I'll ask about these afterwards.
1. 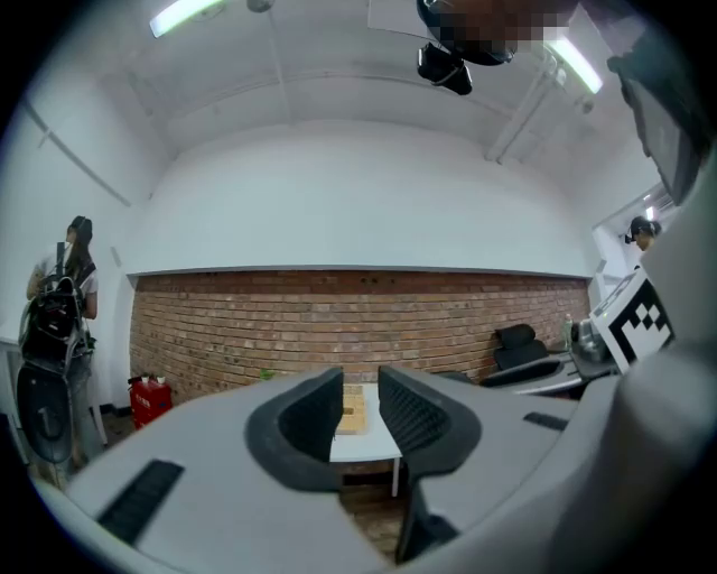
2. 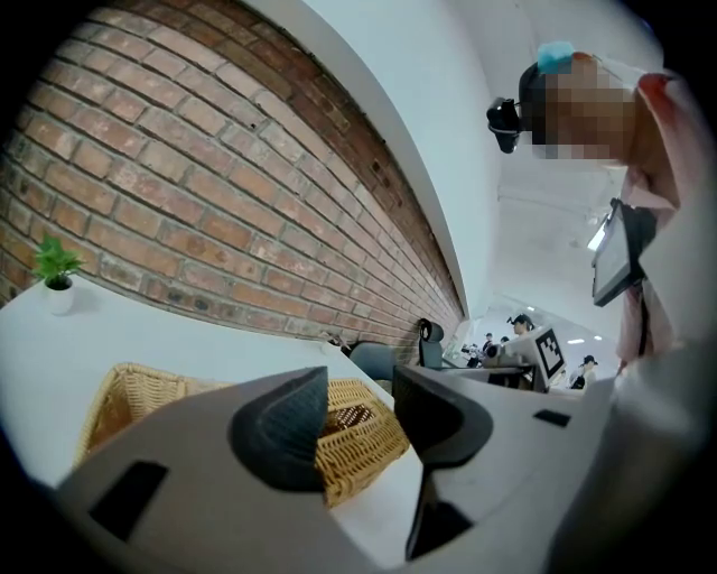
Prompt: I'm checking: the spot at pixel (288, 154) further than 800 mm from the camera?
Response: no

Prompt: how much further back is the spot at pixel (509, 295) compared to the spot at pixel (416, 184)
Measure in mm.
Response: Roughly 2496 mm.

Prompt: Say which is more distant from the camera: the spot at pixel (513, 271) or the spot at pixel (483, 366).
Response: the spot at pixel (513, 271)

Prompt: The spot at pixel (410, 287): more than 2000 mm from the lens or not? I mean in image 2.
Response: no

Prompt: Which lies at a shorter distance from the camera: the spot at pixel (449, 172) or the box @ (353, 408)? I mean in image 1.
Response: The box @ (353, 408) is the nearer one.

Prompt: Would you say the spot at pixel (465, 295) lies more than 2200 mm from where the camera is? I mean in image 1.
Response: no

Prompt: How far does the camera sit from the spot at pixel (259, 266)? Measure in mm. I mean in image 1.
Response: Estimated at 911 mm.

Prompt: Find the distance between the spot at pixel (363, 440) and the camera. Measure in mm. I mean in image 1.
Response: Close to 398 mm.

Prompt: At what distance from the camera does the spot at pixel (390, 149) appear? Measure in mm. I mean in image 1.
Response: Around 1225 mm.

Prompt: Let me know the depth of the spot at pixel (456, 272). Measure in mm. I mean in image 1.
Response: Estimated at 1111 mm.

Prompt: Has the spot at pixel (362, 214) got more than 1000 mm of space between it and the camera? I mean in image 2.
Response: no

